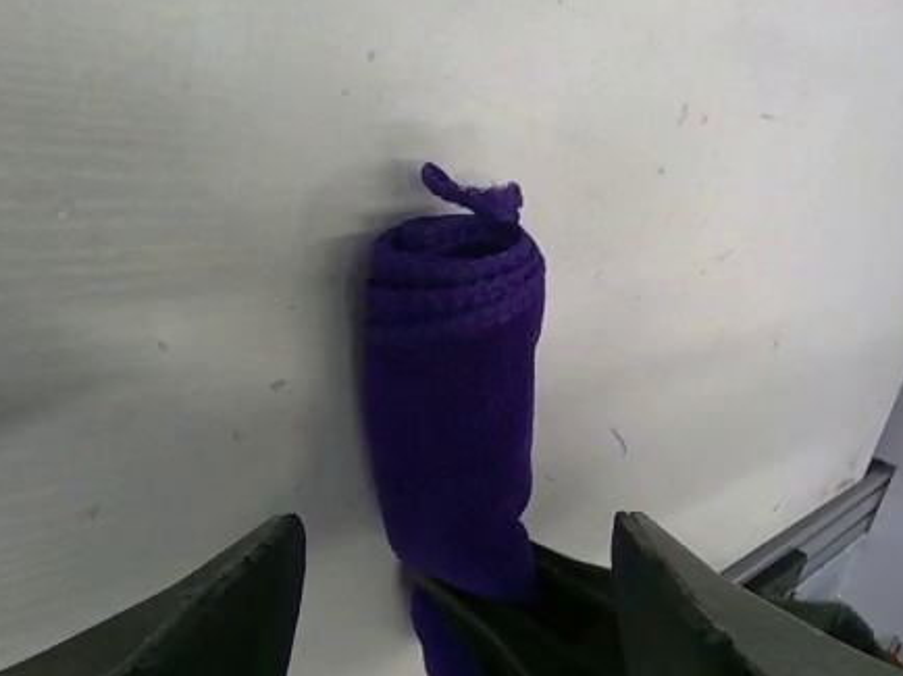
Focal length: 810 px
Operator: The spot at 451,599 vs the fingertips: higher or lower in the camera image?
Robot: Lower.
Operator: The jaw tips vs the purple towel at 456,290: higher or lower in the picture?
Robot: Lower.
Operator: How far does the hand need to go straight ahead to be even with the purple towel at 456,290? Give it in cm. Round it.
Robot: 6cm.
